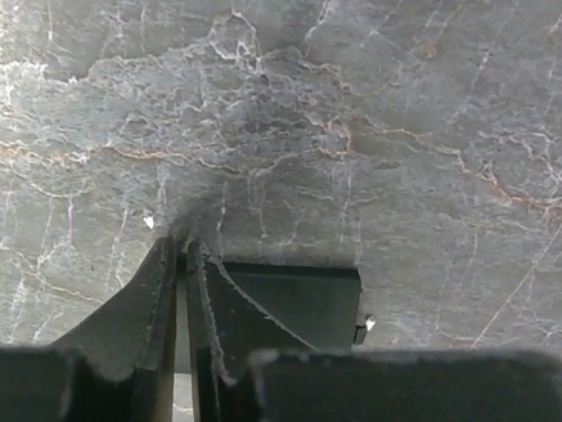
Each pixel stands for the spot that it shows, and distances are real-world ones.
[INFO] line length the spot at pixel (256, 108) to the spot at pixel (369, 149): 3cm
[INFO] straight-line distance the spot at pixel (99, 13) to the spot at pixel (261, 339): 8cm
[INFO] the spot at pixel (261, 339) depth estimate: 8cm
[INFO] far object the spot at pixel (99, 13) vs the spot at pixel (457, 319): the spot at pixel (457, 319)
